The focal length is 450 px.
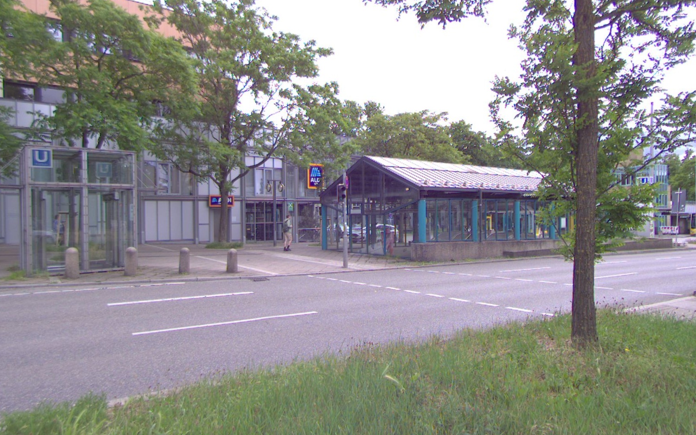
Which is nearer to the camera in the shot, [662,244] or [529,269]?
[529,269]

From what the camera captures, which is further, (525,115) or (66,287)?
(66,287)

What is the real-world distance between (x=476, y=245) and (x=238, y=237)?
55.6ft

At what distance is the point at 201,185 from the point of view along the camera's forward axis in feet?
96.9

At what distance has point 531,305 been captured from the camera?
8.08 m

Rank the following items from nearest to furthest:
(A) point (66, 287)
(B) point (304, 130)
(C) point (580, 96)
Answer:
1. (C) point (580, 96)
2. (A) point (66, 287)
3. (B) point (304, 130)

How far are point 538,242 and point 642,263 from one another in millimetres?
7649

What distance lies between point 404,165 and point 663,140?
1686 cm

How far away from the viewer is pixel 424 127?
1428 inches

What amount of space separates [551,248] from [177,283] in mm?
9470

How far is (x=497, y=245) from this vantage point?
2198 centimetres

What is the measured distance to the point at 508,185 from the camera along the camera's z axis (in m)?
23.2

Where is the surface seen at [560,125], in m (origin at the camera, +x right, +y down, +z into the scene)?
(2.07, -0.87, 4.48)

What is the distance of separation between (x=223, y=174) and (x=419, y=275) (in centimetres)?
1595

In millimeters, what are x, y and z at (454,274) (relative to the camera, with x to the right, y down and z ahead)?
(3014, 1573, 12960)

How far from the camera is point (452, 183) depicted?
795 inches

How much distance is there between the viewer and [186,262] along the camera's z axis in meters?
15.1

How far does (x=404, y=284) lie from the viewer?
10.8 metres

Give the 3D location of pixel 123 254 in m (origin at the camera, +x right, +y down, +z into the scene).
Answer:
(-6.38, 1.01, 12.67)

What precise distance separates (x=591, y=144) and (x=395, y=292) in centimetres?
569

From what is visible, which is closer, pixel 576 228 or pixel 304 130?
pixel 576 228

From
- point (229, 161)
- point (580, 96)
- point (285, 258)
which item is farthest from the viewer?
point (229, 161)

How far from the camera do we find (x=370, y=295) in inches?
364
